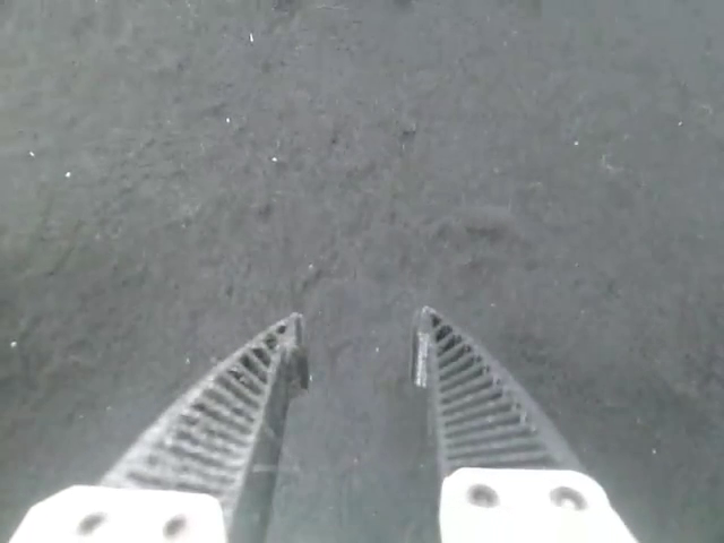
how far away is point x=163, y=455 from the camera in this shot 0.087m
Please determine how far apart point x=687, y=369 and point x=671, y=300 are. 0.025m
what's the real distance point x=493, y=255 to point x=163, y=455 0.137m
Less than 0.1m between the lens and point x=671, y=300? no
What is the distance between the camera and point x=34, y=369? 0.175m
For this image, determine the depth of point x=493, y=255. 0.190m
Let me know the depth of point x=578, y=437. 0.169m
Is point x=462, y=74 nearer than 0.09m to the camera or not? no
